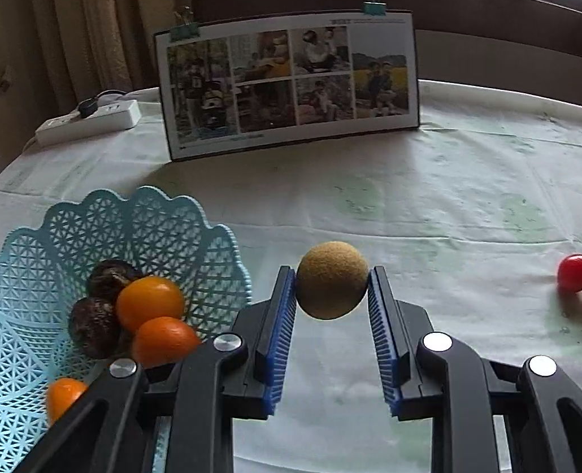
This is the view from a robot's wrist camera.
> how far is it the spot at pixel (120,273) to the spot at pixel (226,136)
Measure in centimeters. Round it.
Roughly 21 centimeters in a straight line.
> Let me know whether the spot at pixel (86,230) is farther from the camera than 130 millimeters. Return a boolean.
true
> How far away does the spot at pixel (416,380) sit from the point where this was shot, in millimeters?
Roughly 70 millimeters.
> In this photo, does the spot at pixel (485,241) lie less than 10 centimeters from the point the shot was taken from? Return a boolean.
false
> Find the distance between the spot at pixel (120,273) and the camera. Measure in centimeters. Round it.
Looks like 22 centimeters.
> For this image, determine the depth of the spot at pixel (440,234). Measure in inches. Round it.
10 inches, roughly.
